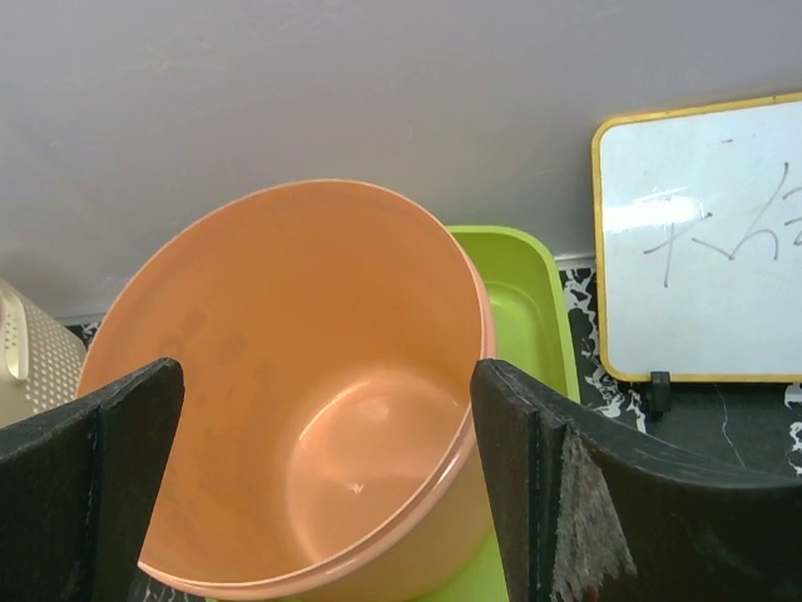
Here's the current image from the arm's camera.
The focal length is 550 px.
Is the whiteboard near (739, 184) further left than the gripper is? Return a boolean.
false
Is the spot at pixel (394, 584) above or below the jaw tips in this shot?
below
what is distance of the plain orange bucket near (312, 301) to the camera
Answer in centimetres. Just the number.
43.3
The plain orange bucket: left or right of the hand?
left
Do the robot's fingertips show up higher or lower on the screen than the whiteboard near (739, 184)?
lower
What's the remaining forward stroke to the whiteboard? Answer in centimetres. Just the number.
24.3
